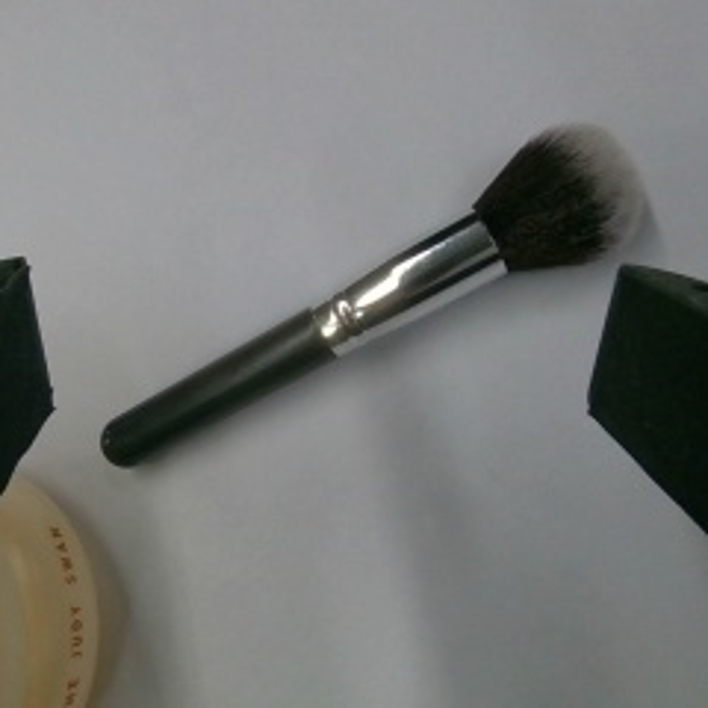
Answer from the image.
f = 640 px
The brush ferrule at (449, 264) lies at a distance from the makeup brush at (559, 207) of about 2.9 centimeters.
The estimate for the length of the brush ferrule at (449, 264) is 5.0 centimeters.
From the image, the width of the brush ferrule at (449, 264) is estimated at 1.7 centimeters.
